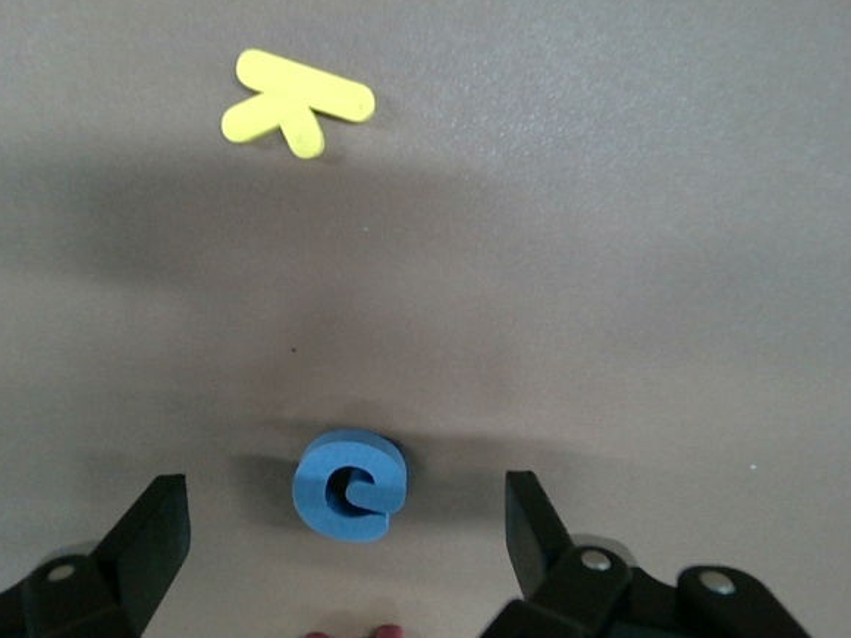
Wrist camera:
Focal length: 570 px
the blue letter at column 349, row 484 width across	0.031 m.
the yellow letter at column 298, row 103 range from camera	0.135 m.
